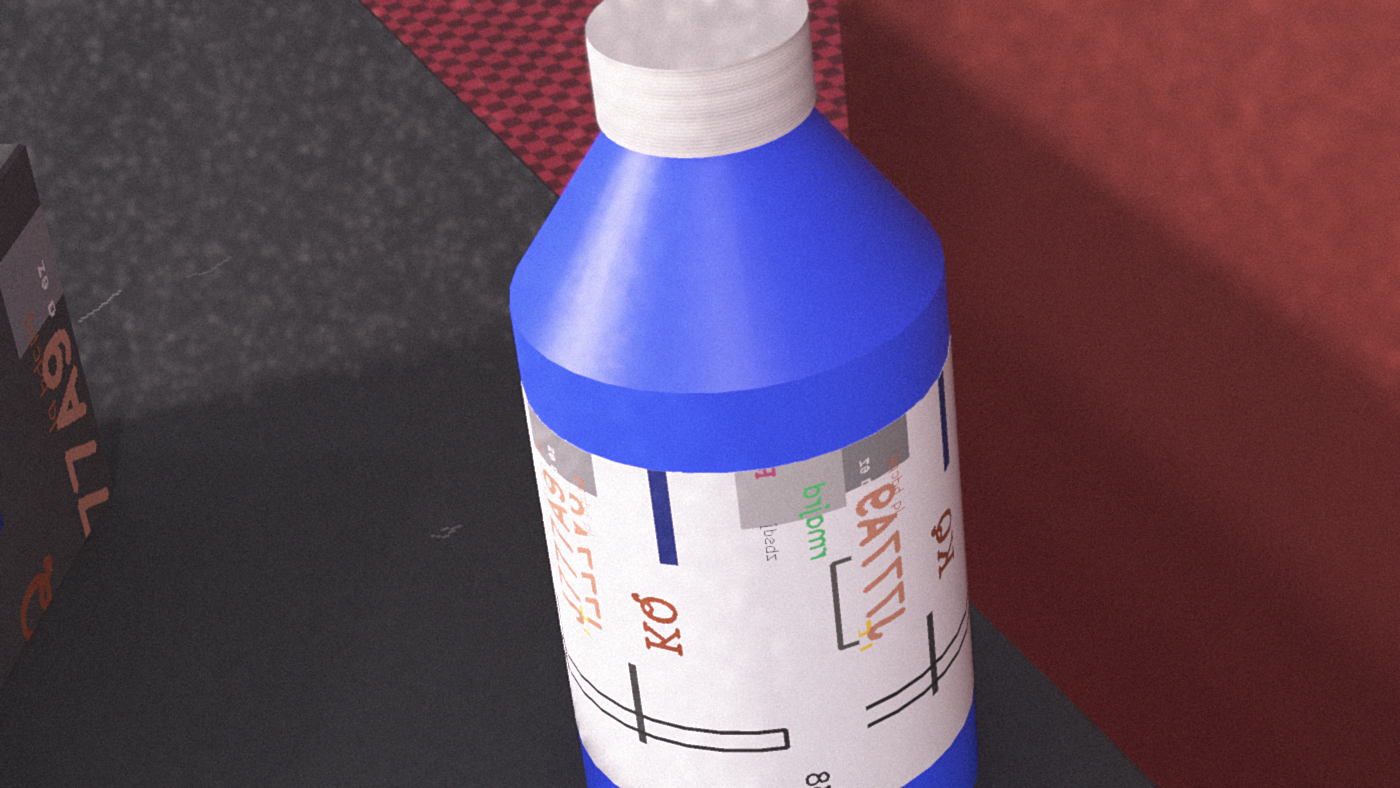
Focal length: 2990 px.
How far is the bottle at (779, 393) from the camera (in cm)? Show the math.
True size ≈ 6.0 cm
Edge pixels: (526, 411), (953, 382)
Size in pixels = √((953 - 526)² + (411 - 382)²) = 428 px
Depth = focal length · true size / size in pixels = 2990 · 6.0 / 428 = 41.9 cm
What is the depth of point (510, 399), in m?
0.57
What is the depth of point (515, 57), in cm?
279.8
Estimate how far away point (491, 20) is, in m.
2.87
